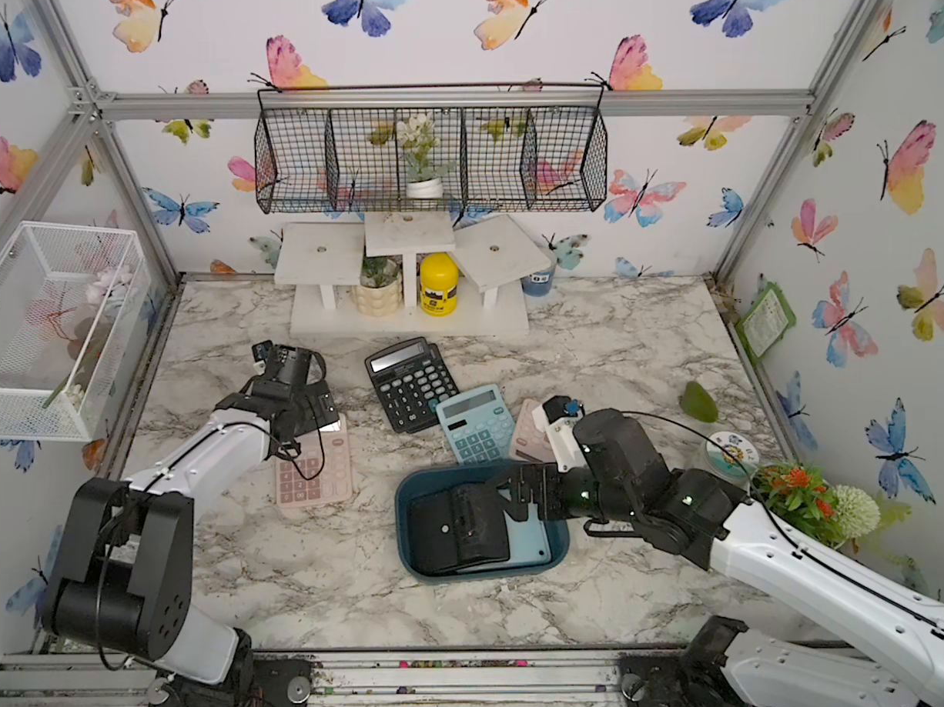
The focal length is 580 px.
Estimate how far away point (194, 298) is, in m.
1.202
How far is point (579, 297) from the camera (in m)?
1.205
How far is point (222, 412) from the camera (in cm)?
64.0
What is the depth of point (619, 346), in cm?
112.0
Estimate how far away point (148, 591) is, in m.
0.439
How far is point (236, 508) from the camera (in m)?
0.919
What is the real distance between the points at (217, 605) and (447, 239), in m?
0.656
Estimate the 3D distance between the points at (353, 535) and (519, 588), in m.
0.257
